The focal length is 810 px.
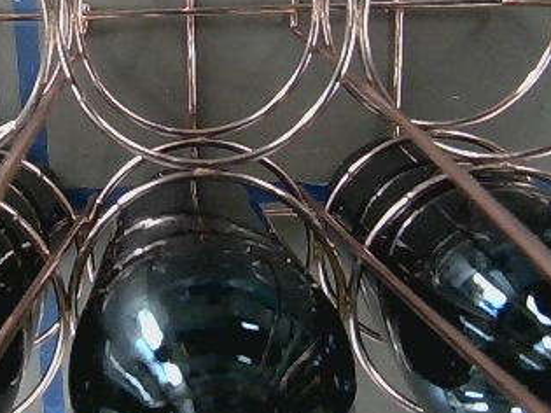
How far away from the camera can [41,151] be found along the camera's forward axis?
0.34 meters

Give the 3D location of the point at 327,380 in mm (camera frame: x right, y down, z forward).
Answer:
(12, 41, 195)

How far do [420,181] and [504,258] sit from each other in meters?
0.08

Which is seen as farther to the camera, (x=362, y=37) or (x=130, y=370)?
(x=362, y=37)

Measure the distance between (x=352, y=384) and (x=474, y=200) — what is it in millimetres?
59

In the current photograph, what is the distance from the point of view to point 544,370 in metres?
0.19

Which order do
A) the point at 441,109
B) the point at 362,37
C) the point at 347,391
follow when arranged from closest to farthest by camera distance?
the point at 347,391 < the point at 362,37 < the point at 441,109

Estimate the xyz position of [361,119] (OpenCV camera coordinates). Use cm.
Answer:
(3.7, -3.8, 35.8)

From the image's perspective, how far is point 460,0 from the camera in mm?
349

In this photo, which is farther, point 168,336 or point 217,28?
point 217,28

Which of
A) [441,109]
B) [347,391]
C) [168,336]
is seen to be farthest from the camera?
[441,109]

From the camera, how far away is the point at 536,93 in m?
0.37

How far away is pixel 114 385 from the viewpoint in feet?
0.60

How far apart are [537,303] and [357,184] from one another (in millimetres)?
125

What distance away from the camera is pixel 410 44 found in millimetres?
353

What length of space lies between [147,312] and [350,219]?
0.13 meters

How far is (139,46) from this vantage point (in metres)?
0.34

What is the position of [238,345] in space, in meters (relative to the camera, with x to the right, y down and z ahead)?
(-0.008, 0.031, 0.180)

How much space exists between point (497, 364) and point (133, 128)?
20.0 centimetres

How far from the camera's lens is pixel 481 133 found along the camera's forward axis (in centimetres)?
36.7

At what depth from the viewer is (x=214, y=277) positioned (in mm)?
192

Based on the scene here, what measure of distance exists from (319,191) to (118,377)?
0.19 metres
